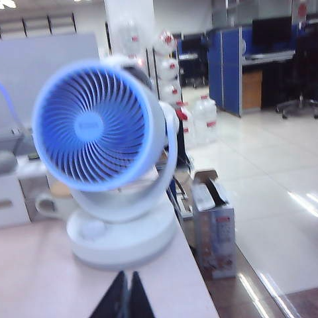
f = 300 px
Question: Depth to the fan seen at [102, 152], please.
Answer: 454 millimeters

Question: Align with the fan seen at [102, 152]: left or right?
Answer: left

